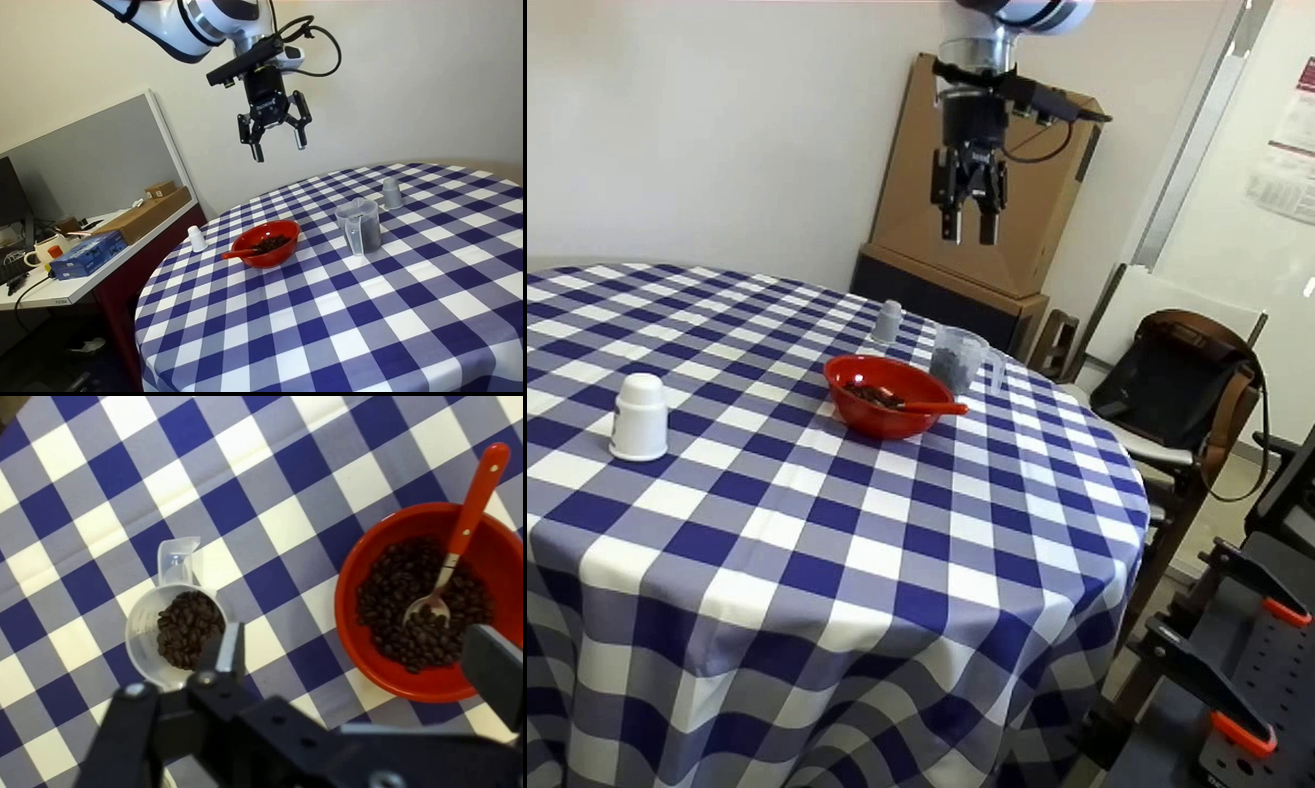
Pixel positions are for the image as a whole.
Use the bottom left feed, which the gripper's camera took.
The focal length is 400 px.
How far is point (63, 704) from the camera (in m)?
0.409
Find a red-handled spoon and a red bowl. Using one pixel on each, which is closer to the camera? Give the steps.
Red-handled spoon: at (479, 493), depth: about 29.6 cm
Red bowl: at (513, 586), depth: about 33.2 cm
Compare the depths: 29.6 < 33.2
Closer: red-handled spoon
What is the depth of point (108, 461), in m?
0.390
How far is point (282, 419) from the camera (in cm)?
37.6
